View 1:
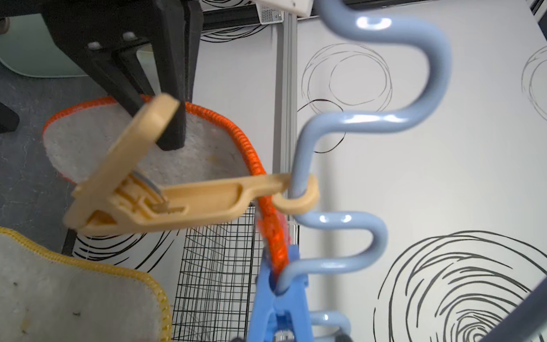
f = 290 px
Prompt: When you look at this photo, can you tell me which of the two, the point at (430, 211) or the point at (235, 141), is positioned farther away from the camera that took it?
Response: the point at (430, 211)

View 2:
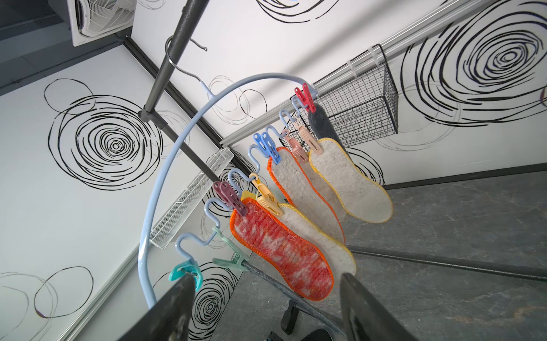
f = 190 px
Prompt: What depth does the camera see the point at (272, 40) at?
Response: 535 millimetres

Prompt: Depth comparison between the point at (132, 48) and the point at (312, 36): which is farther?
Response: the point at (132, 48)

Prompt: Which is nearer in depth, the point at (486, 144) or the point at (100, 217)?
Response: the point at (486, 144)

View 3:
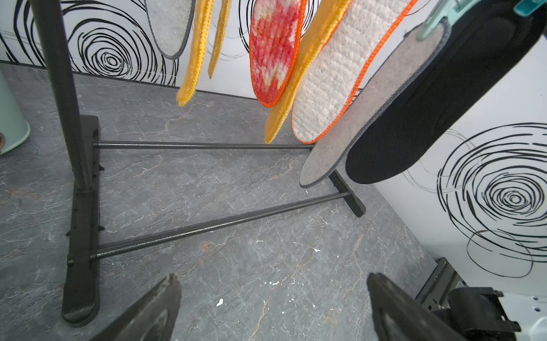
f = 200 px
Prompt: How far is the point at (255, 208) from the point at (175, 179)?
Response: 167 millimetres

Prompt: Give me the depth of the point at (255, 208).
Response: 420 millimetres

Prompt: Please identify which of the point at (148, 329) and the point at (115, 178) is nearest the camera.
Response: the point at (148, 329)

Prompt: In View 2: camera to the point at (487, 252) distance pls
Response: 389 millimetres

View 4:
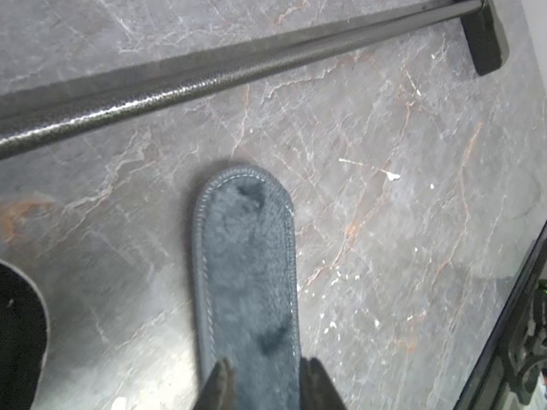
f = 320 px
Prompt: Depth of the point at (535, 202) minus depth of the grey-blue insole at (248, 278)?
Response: 252 millimetres

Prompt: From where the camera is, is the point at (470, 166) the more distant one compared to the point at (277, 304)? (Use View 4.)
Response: yep

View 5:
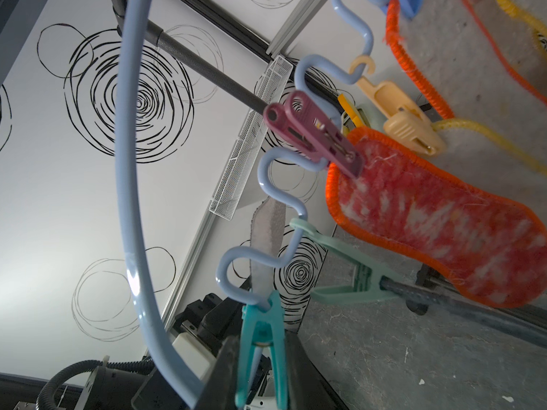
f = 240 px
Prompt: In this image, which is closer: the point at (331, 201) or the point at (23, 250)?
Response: the point at (331, 201)

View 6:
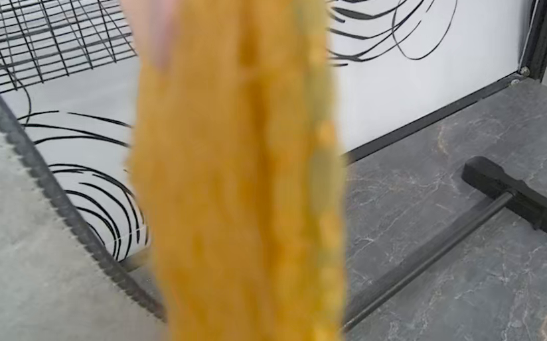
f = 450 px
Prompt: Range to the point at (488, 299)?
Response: 444 millimetres

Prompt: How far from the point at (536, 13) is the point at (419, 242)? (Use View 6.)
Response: 455 millimetres

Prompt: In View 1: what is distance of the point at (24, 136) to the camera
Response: 478 millimetres

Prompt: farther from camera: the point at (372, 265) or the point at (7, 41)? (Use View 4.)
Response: the point at (372, 265)

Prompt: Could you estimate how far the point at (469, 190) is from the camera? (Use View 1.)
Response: 476 millimetres

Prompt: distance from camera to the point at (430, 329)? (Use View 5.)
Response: 458 millimetres

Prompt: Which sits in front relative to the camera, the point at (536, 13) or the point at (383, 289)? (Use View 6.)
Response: the point at (383, 289)

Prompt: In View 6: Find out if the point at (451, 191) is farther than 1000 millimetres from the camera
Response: nope

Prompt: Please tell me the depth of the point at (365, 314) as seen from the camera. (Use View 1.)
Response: 440 millimetres

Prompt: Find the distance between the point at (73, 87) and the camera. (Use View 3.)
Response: 188 millimetres

